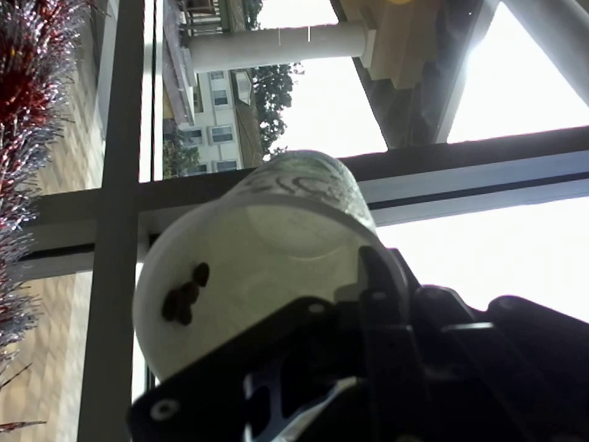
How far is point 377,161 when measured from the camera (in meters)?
0.53

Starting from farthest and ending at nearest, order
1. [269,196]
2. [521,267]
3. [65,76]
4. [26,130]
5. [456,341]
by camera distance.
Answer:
[521,267], [65,76], [26,130], [269,196], [456,341]

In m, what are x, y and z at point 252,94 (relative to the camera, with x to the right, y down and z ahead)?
(-0.454, -1.373, 4.889)

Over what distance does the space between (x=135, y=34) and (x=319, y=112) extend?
416.7 cm

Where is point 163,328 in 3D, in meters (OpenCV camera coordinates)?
(-0.049, 0.040, 0.169)

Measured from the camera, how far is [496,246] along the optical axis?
1.914 ft

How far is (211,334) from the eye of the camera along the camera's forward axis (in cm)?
18.5

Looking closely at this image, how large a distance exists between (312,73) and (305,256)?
16.630 ft

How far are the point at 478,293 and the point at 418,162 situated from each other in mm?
182

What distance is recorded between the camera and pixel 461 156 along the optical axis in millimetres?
536

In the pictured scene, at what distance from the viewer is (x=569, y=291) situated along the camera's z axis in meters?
0.56

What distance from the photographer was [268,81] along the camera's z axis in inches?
195.33

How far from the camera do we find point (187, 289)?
17.9 cm

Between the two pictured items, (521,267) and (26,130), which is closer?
(26,130)

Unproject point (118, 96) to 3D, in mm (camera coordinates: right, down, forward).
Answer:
(-259, -182, 666)

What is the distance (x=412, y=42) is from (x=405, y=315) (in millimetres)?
5095

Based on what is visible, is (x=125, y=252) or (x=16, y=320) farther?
(x=125, y=252)

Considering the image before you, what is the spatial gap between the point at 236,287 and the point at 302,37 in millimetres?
4642

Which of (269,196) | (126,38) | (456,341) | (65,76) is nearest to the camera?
(456,341)

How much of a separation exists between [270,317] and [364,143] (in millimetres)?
4720

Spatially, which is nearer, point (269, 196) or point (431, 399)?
point (431, 399)

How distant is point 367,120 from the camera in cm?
480.2

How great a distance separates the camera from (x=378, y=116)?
4.91 meters
